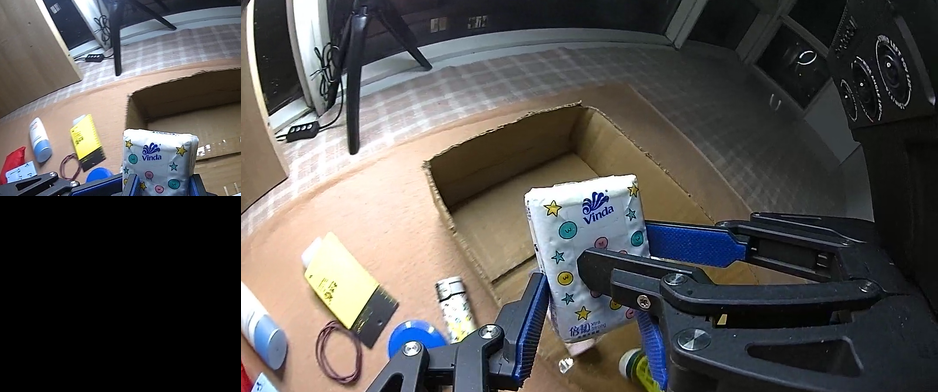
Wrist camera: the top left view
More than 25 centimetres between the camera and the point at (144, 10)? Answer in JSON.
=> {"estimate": true}
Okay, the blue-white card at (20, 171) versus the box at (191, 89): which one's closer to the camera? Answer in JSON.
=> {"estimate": "box"}
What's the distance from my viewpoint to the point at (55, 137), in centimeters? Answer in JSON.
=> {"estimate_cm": 37.1}
